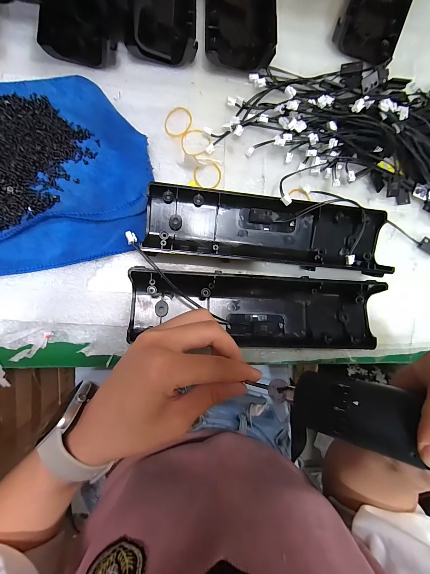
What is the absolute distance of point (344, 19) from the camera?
283 millimetres

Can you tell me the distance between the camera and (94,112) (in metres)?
0.254

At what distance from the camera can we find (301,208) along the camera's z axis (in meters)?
0.282

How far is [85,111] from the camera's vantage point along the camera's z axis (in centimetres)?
25.9

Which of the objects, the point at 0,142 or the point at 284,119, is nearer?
the point at 0,142

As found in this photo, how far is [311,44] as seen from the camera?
1.013ft

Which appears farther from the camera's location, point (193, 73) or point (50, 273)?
point (193, 73)

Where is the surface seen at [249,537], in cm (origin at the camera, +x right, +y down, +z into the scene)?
(2.6, 18.7, 20.2)

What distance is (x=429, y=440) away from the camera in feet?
0.369

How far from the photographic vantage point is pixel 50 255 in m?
0.258

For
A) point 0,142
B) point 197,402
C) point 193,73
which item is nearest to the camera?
point 197,402

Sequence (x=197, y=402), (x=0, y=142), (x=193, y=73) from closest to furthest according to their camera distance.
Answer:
1. (x=197, y=402)
2. (x=0, y=142)
3. (x=193, y=73)

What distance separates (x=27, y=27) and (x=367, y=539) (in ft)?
1.874

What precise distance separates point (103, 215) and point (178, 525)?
0.273 meters

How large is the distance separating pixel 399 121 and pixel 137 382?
347 millimetres

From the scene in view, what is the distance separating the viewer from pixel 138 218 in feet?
0.881

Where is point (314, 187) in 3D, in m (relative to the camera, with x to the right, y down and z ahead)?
(0.112, -0.111, 0.302)

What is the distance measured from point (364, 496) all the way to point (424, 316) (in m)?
0.199

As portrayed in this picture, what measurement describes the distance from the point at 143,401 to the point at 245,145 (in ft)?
0.882

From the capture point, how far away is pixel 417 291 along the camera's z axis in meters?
0.308

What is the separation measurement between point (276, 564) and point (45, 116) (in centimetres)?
41.4

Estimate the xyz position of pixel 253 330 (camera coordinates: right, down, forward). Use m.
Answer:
(0.039, 0.045, 0.276)

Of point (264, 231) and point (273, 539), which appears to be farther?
point (264, 231)
